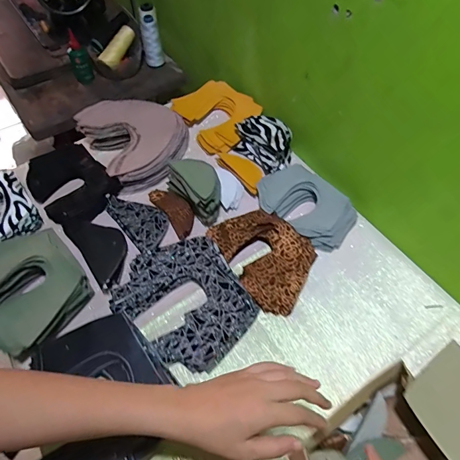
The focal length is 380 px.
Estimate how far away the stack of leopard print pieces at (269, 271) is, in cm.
62.1
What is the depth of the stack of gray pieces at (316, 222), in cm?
67.3
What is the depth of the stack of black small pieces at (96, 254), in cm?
62.5
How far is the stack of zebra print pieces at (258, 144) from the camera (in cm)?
73.9
